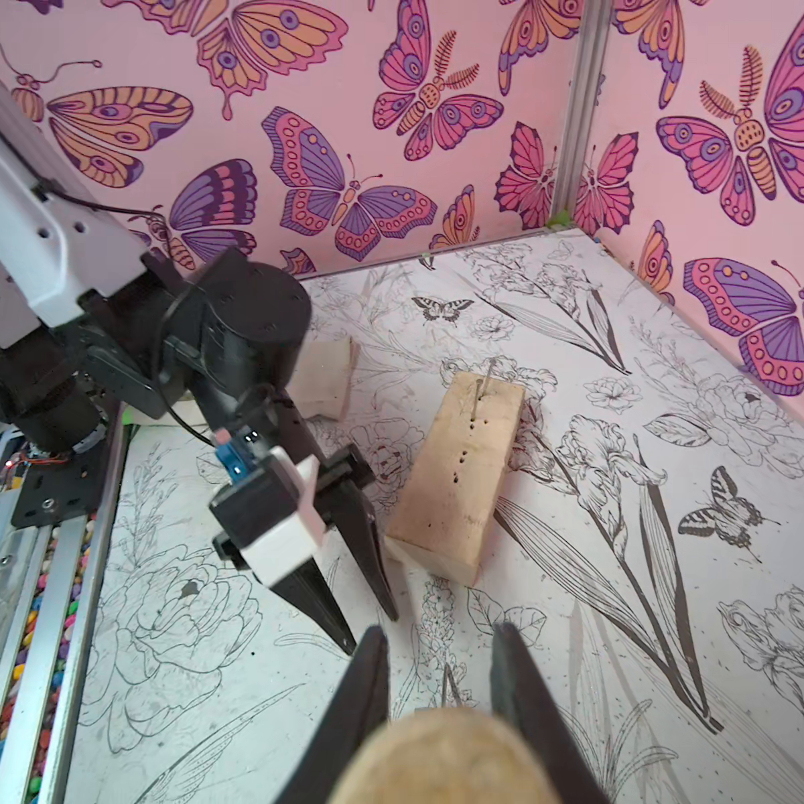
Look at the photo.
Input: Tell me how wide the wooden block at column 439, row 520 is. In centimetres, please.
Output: 8.0 centimetres.
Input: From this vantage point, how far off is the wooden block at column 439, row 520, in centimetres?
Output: 38.3 centimetres.
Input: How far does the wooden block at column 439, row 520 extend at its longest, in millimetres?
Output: 202 millimetres.
